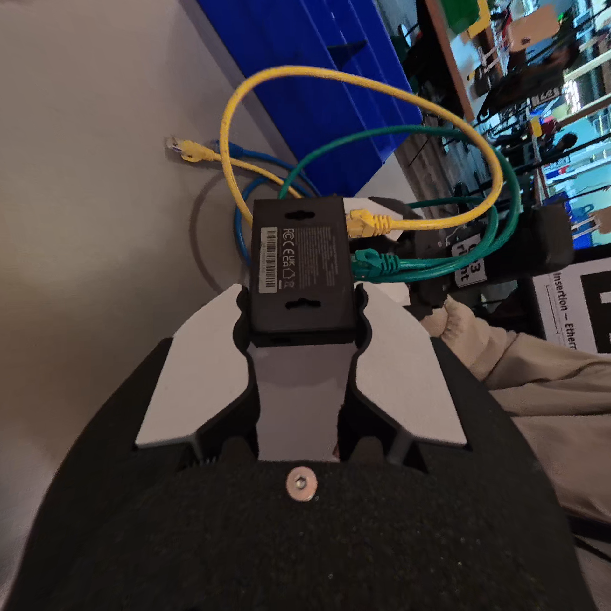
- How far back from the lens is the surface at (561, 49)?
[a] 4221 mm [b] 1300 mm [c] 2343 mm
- [c] 2343 mm
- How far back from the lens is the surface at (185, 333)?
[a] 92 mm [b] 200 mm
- [a] 92 mm
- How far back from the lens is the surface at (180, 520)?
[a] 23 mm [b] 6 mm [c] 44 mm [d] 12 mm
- [c] 44 mm
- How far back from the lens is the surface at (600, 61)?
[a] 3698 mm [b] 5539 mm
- [a] 3698 mm
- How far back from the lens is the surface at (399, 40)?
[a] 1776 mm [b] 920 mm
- [a] 1776 mm
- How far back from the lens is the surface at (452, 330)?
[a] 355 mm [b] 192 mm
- [a] 355 mm
